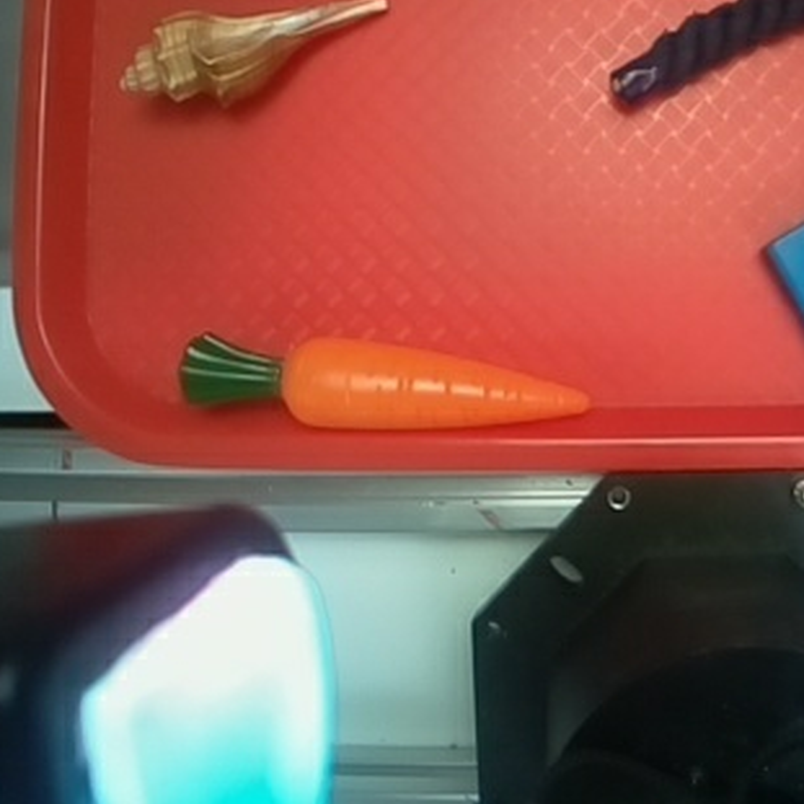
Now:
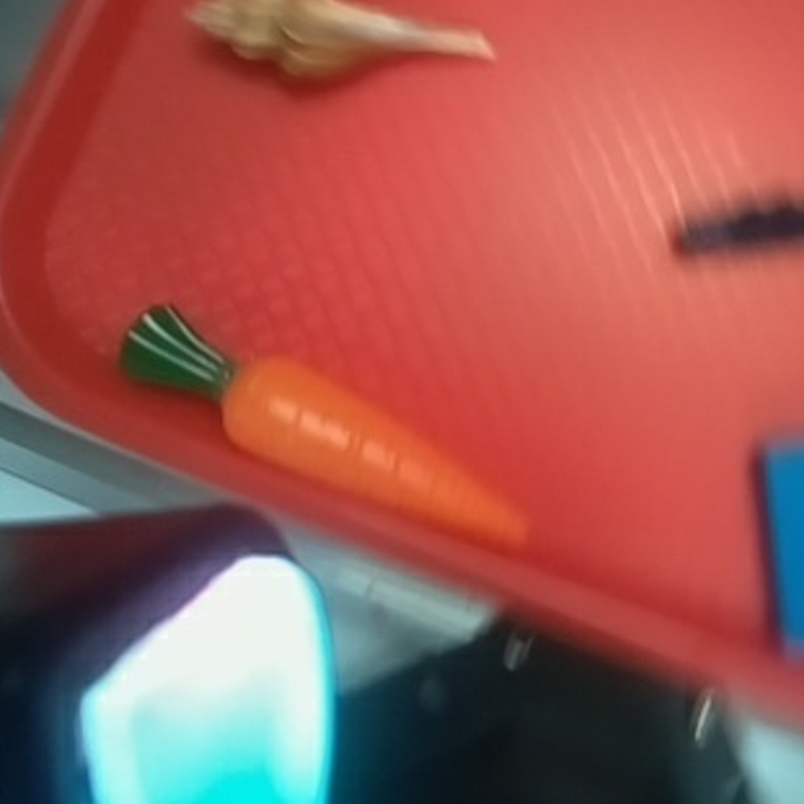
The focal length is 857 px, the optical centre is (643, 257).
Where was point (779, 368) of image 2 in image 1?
[757, 174]
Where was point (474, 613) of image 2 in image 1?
[573, 493]
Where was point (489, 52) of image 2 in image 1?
[387, 7]
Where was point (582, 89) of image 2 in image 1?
[480, 2]
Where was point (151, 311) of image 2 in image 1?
[192, 343]
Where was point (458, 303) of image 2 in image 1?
[450, 233]
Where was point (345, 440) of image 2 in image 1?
[394, 384]
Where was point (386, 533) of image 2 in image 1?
[466, 451]
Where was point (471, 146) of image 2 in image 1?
[405, 93]
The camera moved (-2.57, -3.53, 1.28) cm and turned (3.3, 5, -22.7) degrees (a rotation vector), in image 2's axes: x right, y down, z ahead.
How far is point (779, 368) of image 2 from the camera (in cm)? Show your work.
Same point in image 1: (757, 174)
Lens distortion: small
Corrected for the turn = (757, 174) rotated by (-3.3, -5, 22.7) degrees = (697, 258)
Disparity in y = 258 − 368 = -110 px
Pixels from centre = 258 − 257 = 1 px
Depth = (focal length × move down − pixels from centre × move ahead) / disparity = (857 × (-3.53) − 1 × 1.28) / (-110) = (-3025.21 − 1.28) / (-110) = -3026.49 / (-110) = 27.5 cm
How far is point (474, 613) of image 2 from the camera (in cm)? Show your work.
Same point in image 1: (573, 493)
Lens distortion: small
Corrected for the turn = (573, 493) rotated by (-3.3, -5, 22.7) degrees = (398, 488)
Disparity in y = 488 − 613 = -125 px
Pixels from centre = 488 − 257 = 231 px
Depth = (focal length × move down − pixels from centre × move ahead) / disparity = (857 × (-3.53) − 231 × 1.28) / (-125) = (-3025.21 − 295.68) / (-125) = -3320.89 / (-125) = 26.6 cm
